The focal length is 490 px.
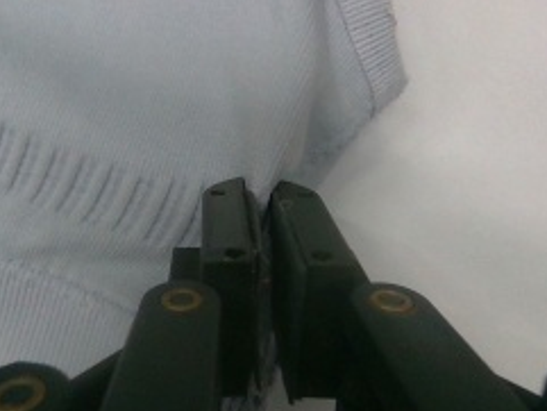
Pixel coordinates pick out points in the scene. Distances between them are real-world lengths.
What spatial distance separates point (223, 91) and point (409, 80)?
59 millimetres

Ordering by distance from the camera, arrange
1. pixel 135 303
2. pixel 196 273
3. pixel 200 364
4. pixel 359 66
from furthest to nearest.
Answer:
pixel 359 66
pixel 135 303
pixel 196 273
pixel 200 364

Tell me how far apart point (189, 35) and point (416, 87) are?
7.2 centimetres

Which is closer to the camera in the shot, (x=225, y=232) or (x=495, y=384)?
(x=495, y=384)

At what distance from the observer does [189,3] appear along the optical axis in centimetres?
15.2

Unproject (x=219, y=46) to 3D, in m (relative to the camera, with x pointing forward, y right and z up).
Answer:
(0.146, -0.017, 0.047)

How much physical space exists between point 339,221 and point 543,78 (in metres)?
0.08

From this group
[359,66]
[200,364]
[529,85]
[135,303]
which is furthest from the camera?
[529,85]

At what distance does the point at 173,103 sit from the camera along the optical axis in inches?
5.51

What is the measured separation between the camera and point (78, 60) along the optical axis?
5.69 inches

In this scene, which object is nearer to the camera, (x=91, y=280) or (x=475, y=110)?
(x=91, y=280)

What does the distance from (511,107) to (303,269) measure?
0.11 m

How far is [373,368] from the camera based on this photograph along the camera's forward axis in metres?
0.07

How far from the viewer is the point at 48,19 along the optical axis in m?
0.15

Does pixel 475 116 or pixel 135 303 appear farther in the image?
pixel 475 116

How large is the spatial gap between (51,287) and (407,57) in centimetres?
12.7

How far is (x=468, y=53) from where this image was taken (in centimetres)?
16.5

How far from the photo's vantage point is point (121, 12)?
15.2 cm

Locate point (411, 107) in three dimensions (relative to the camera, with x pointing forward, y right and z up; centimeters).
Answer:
(15.5, 4.1, 3.0)

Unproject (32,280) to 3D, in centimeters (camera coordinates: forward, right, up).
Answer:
(12.1, -6.3, -2.0)

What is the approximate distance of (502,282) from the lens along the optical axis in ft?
0.46

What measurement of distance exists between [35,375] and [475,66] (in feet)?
0.51

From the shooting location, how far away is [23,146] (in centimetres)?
13.1
